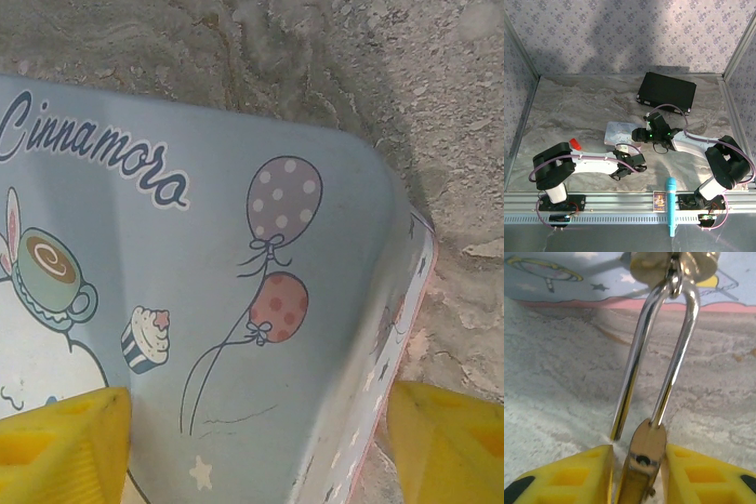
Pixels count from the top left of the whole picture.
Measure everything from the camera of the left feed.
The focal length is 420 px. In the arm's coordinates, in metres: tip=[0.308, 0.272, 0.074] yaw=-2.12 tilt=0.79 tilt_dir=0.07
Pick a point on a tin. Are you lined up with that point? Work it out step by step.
Tin: pixel (181, 244)
Going straight down, the gripper lands at: (262, 405)
Offset right in the picture ≈ -0.011 m
Offset up in the picture ≈ 0.035 m
Picture right, in the arm's axes = (cos(yaw), sin(yaw)) = (cos(-2.12), sin(-2.12)) = (-0.522, -0.853)
Picture up, in the arm's axes = (-sin(yaw), cos(yaw)) = (0.853, -0.522)
Move = offset right * picture right + offset up * picture up = -0.011 * (-0.522, -0.853) + 0.035 * (0.853, -0.522) = (0.036, -0.009) m
New position = tip + move = (0.308, 0.272) + (0.036, -0.009) = (0.344, 0.263) m
Distance to move = sqrt(0.036^2 + (-0.009)^2) = 0.037 m
Lined up (within 0.02 m)? 0.037 >= 0.02, so no
